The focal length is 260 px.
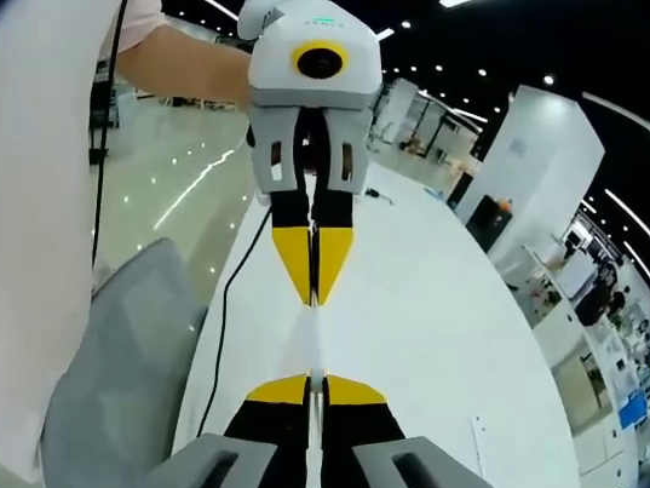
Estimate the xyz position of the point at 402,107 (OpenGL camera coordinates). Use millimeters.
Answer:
(1936, 3389, -5472)

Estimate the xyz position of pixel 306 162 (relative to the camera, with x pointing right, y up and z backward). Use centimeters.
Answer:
(-1.2, 5.6, -17.1)

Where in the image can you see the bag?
(312, 342)

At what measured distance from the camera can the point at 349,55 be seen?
10.5cm

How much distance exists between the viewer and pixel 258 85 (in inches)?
4.68

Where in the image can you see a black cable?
(222,333)

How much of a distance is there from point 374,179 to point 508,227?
187.2cm

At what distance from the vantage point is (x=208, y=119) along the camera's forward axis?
179.61 inches

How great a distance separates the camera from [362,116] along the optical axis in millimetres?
151

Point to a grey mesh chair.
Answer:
(119, 366)

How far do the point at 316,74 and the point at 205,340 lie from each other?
1.358 ft

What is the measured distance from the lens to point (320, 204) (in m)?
0.151

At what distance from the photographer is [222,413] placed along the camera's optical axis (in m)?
0.291

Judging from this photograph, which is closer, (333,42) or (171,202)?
(333,42)

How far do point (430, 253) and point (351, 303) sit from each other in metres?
0.505

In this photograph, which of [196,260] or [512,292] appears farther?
[512,292]

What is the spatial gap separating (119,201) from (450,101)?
22.172 ft

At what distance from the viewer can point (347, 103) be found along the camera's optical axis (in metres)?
0.140

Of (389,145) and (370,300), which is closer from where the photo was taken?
(370,300)

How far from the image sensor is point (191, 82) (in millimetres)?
202
